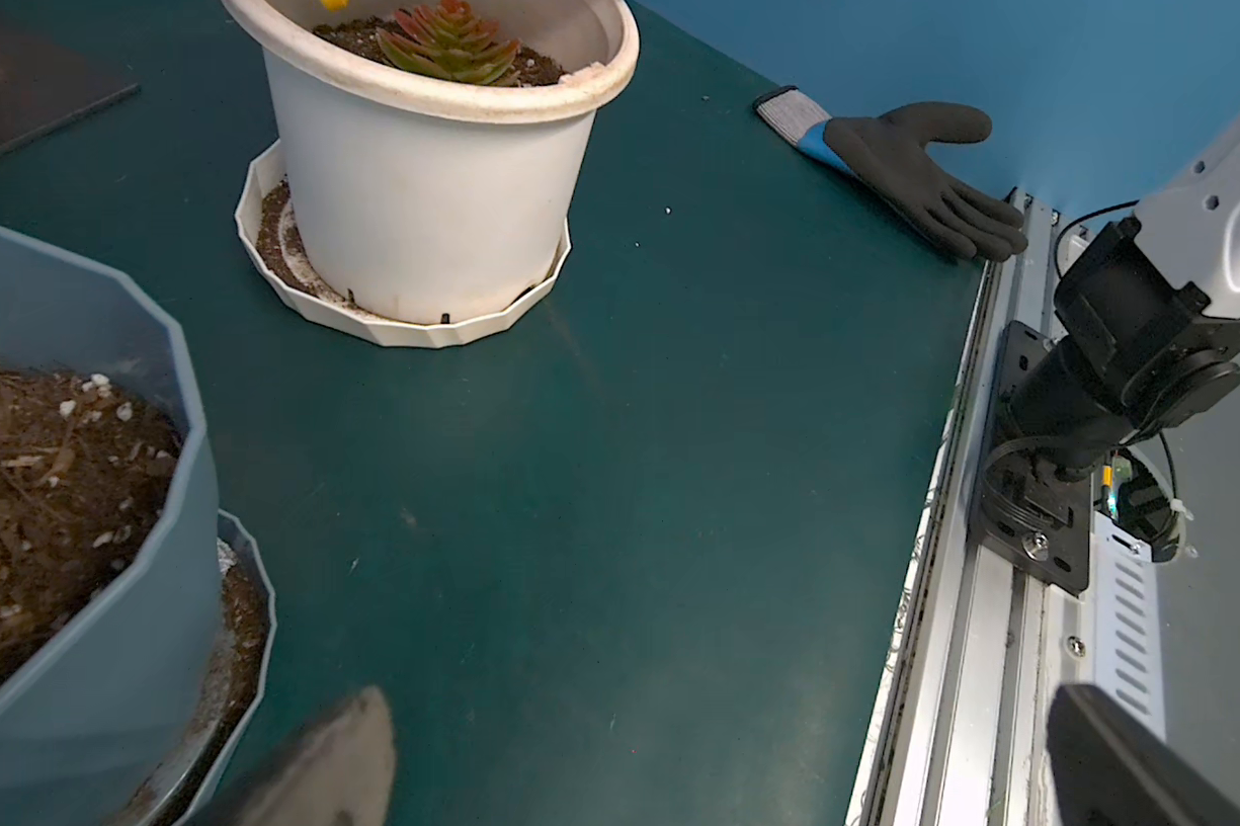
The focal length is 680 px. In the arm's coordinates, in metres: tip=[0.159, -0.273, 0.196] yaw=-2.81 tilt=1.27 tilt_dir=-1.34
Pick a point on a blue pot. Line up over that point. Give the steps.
Blue pot: at (1, 820)
Where the gripper would land: below the picture
Error right in the picture ~ -0.118 m
Error up in the picture ~ -0.004 m
Picture right, in the arm's axes = (cos(yaw), sin(yaw)) = (cos(-2.81), sin(-2.81)) = (-0.946, -0.326)
Picture up, in the arm's axes = (-sin(yaw), cos(yaw)) = (0.326, -0.946)
Move = error right * picture right + error up * picture up = -0.118 * (-0.946, -0.326) + (-0.004) * (0.326, -0.946) = (0.110, 0.042) m
New position = tip + move = (0.159, -0.273) + (0.110, 0.042) = (0.269, -0.231) m
Length of the move = sqrt(0.110**2 + 0.042**2) = 0.118 m
Already lined up (within 0.02 m)? 0.118 >= 0.02, so no
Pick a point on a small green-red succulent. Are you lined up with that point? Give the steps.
Small green-red succulent: at (446, 44)
Where the gripper would land: below the picture
Error right in the picture ~ -0.105 m
Error up in the picture ~ 0.257 m
Picture right, in the arm's axes = (cos(yaw), sin(yaw)) = (cos(-2.81), sin(-2.81)) = (-0.946, -0.326)
Picture up, in the arm's axes = (-sin(yaw), cos(yaw)) = (0.326, -0.946)
Move = error right * picture right + error up * picture up = -0.105 * (-0.946, -0.326) + 0.257 * (0.326, -0.946) = (0.183, -0.209) m
New position = tip + move = (0.159, -0.273) + (0.183, -0.209) = (0.342, -0.482) m
Length of the move = sqrt(0.183**2 + (-0.209)**2) = 0.278 m
Lined up (within 0.02 m)? 0.278 >= 0.02, so no
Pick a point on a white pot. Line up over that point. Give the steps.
White pot: at (433, 170)
Where the gripper would land: below the picture
Error right in the picture ~ -0.093 m
Error up in the picture ~ 0.195 m
Picture right, in the arm's axes = (cos(yaw), sin(yaw)) = (cos(-2.81), sin(-2.81)) = (-0.946, -0.326)
Picture up, in the arm's axes = (-sin(yaw), cos(yaw)) = (0.326, -0.946)
Move = error right * picture right + error up * picture up = -0.093 * (-0.946, -0.326) + 0.195 * (0.326, -0.946) = (0.152, -0.154) m
New position = tip + move = (0.159, -0.273) + (0.152, -0.154) = (0.311, -0.427) m
Length of the move = sqrt(0.152**2 + (-0.154)**2) = 0.216 m
Already lined up (within 0.02 m)? 0.216 >= 0.02, so no
